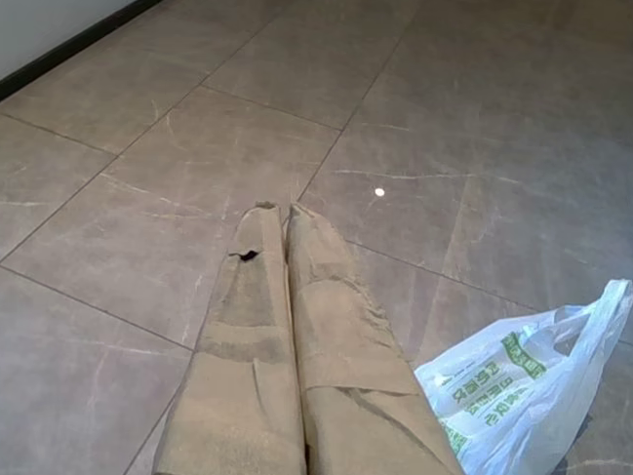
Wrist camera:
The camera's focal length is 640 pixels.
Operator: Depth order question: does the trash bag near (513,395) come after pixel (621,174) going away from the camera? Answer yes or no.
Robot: No
